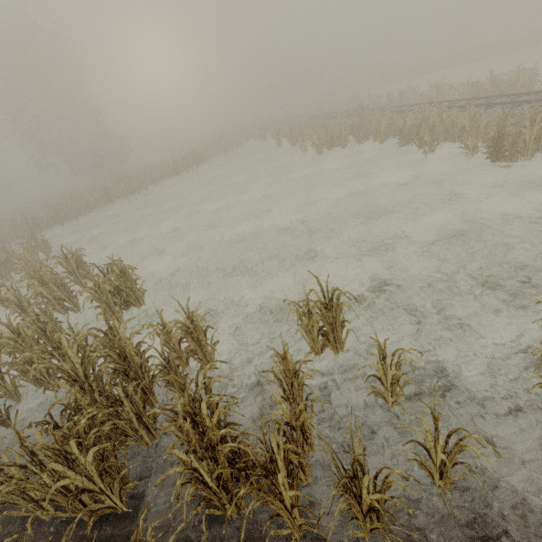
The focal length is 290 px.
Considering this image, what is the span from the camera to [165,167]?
2983cm

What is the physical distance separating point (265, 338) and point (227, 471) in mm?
3432

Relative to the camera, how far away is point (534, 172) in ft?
33.0

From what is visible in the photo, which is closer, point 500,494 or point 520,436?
point 500,494

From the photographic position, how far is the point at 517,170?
34.5 feet

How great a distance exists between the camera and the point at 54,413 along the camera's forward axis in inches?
248

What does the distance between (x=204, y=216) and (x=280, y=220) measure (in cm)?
552

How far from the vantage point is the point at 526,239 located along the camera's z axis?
23.4 ft

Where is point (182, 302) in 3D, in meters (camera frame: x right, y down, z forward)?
(-2.74, 0.95, 8.97)

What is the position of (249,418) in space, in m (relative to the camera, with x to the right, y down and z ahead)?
(-0.38, 2.49, 4.96)

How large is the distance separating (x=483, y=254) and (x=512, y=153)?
5811mm

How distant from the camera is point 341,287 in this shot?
7460mm

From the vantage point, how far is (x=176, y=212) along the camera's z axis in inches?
723

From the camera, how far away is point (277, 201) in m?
14.9

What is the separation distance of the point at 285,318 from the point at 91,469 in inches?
175

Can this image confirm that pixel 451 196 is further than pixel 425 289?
Yes

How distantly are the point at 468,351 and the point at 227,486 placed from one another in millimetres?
4289

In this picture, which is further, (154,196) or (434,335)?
(154,196)

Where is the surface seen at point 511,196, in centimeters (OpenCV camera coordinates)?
(733, -227, 907)

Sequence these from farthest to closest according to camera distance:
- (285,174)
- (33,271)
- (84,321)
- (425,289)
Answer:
(285,174)
(33,271)
(84,321)
(425,289)

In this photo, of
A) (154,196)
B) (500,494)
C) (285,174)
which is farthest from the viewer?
(154,196)

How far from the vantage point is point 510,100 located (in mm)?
13759
